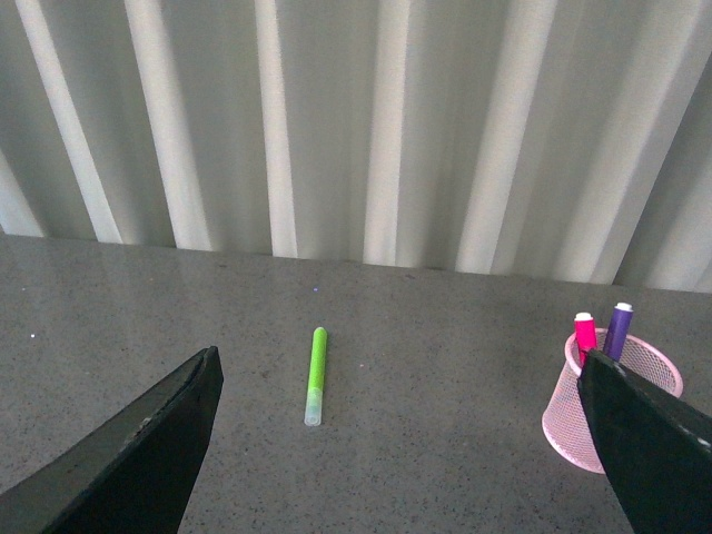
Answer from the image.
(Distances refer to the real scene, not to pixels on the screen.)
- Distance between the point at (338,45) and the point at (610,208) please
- 42.1 cm
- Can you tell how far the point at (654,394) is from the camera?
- 8.1 cm
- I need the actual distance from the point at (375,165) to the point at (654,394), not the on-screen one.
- 55.6 cm
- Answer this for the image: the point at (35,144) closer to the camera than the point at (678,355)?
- No
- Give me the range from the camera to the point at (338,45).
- 54.7 cm
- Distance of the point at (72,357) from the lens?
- 48.8 cm
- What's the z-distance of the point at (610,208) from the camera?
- 60.3 cm
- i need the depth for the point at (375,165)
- 60.9 cm
